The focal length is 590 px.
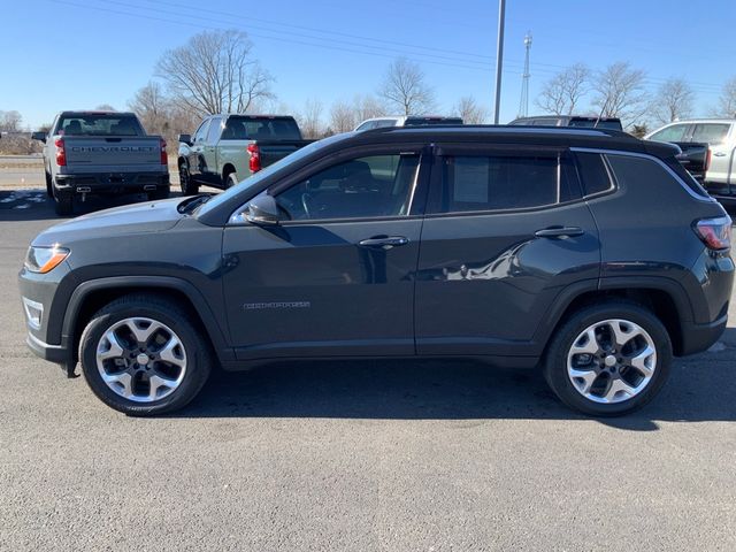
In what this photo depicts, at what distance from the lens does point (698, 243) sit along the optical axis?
12.0ft

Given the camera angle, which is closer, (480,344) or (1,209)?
(480,344)

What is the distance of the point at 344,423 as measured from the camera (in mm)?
3703

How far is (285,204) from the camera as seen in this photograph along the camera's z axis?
3674mm

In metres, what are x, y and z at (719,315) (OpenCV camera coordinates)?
(2.25, 0.25, 3.78)

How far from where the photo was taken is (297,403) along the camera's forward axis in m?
3.98

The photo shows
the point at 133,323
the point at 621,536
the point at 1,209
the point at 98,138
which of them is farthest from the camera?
the point at 1,209

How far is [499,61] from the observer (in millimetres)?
19047

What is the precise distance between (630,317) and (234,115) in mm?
10724

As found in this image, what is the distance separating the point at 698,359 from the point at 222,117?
10.9 metres

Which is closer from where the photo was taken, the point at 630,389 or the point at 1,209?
the point at 630,389

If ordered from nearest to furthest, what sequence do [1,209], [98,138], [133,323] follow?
[133,323]
[98,138]
[1,209]

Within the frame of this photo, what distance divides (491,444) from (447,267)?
3.51ft

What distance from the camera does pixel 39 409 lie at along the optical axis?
3809mm

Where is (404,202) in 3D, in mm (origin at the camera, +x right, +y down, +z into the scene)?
(225, -453, 3668)

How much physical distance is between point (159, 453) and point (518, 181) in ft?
8.77

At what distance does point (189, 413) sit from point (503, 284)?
7.08ft

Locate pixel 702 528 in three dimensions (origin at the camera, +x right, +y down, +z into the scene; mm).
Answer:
(1534, 1159, 2717)

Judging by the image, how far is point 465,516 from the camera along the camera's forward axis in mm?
2791

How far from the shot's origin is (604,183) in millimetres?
3684

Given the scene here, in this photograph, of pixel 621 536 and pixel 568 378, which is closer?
pixel 621 536

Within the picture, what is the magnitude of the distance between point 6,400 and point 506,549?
10.9ft

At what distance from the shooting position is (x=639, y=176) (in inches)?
145
